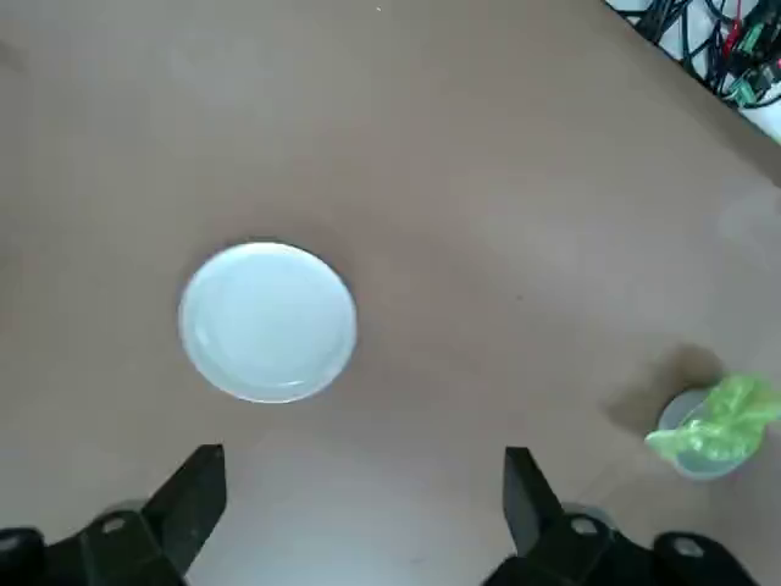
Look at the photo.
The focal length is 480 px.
With respect to the gripper, is the plate at (266, 314) located on the left or on the right? Format: JSON
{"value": "left"}
Quick check: fingertips to the plate at (266, 314), along the approach axis, how far, in metres? Format: JSON
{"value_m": 0.369}
